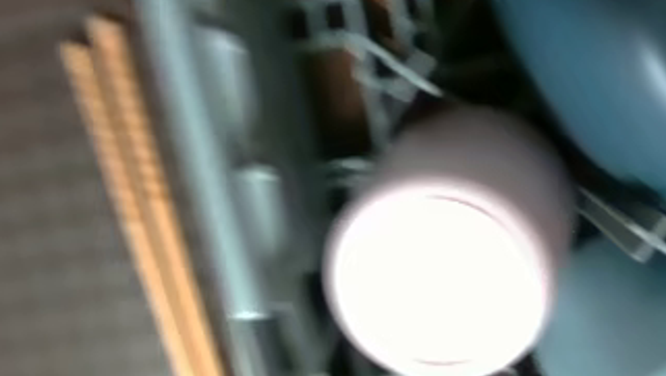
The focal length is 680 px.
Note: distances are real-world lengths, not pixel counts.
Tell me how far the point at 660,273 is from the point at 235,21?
0.463ft

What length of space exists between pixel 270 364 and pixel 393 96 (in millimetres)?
109

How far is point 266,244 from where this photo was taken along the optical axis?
187mm

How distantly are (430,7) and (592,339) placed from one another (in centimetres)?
12.5

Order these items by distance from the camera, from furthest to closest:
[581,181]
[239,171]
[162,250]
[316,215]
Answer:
1. [162,250]
2. [316,215]
3. [581,181]
4. [239,171]

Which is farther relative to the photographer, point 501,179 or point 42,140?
point 42,140

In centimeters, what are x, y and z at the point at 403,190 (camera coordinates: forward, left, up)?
(16.4, -1.7, -0.1)

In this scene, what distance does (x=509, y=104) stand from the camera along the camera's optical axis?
0.245m

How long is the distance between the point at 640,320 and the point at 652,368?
0.017 meters

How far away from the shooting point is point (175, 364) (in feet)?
0.964

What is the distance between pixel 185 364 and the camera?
29.1 centimetres

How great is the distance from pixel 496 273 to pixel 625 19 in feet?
0.216

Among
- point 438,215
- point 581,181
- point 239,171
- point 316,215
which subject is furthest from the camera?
point 316,215

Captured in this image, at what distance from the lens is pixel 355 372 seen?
0.263 meters

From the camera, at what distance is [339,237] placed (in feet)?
0.555

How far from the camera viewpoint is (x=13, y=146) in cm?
28.6

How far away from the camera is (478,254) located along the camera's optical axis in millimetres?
158

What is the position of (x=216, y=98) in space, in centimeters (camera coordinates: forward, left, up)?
(17.4, 2.9, 2.2)

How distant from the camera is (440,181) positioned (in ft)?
0.530

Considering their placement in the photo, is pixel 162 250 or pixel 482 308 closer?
pixel 482 308

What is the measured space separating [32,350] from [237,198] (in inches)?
7.21

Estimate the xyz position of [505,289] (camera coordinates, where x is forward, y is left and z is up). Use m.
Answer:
(0.158, -0.041, -0.024)
